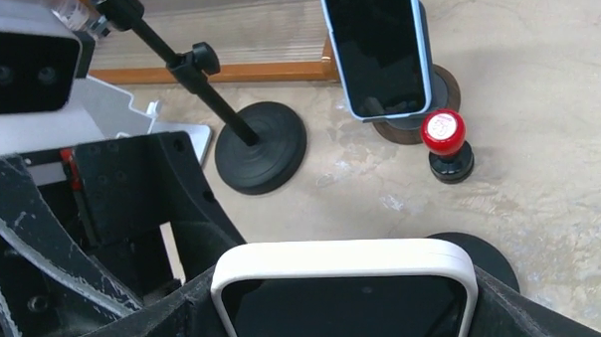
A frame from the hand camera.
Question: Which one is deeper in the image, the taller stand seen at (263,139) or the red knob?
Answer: taller stand

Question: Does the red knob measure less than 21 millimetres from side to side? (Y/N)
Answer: N

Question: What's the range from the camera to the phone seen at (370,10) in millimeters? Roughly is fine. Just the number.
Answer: 339

